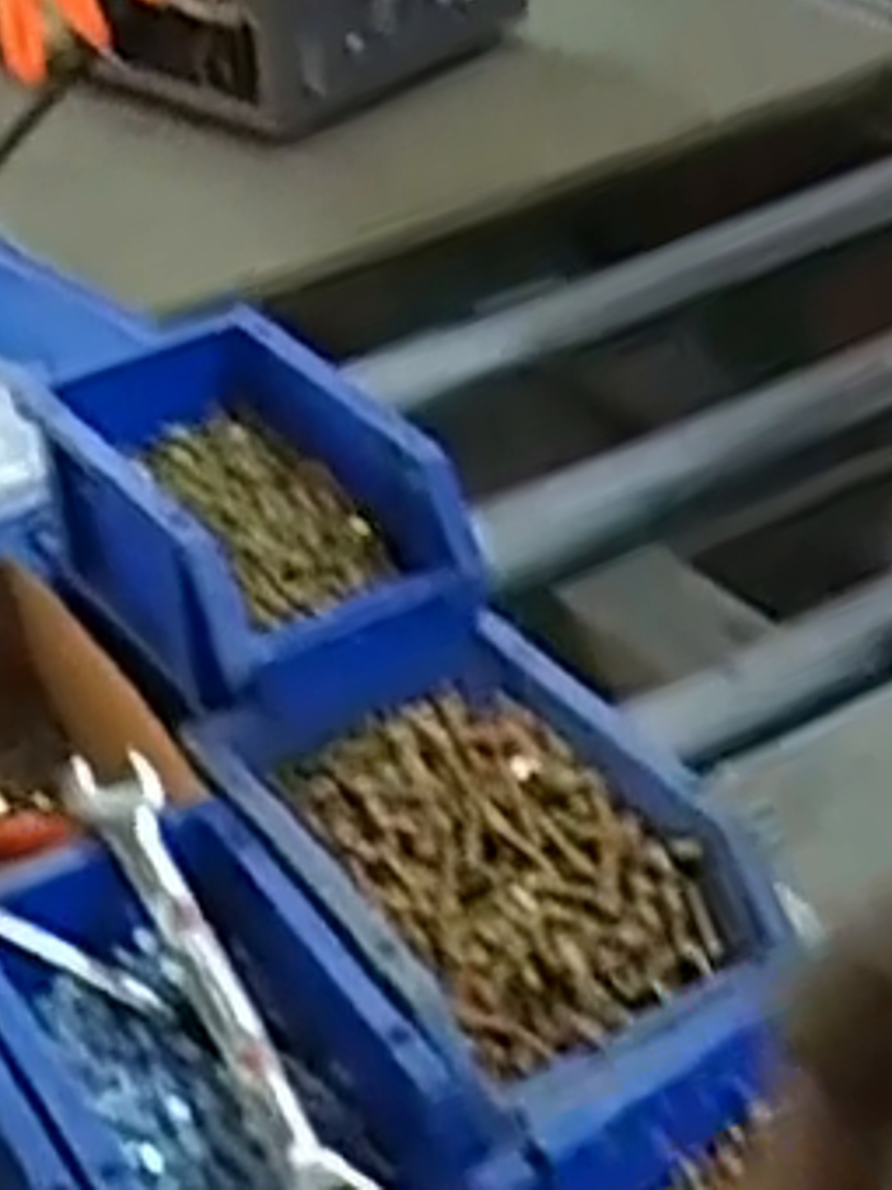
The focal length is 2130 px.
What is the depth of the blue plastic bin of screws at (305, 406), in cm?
76.0
